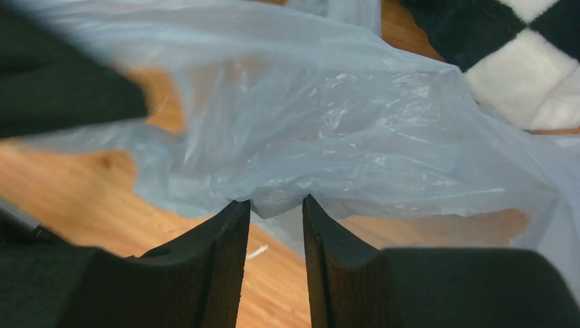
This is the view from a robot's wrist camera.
Q1. I need the actual distance from the point at x=60, y=197 to the point at x=349, y=89, not the on-screen one.
A1. Around 38.0 cm.

Q2. please estimate depth for the point at x=341, y=145
A2. The depth is 16.5 cm.

Q3. Can you tell me whether the point at x=423, y=236 or the point at x=63, y=37 is closer to the camera?
A3. The point at x=63, y=37 is nearer the lens.

Q4. Tell me how far into the scene the point at x=349, y=89 sits, measured from the camera.
A4. Its depth is about 17.4 cm.

Q5. hey which is further back, the point at x=60, y=197 or the point at x=264, y=62
A5. I think the point at x=60, y=197.

Q6. At what distance from the camera does the point at x=133, y=216 appear?
A6. The camera is 34.5 cm from the point at x=133, y=216.

Q7. Give me the direct distance from the point at x=63, y=37 to the point at x=264, y=62.
A7. Straight line: 10.0 cm.

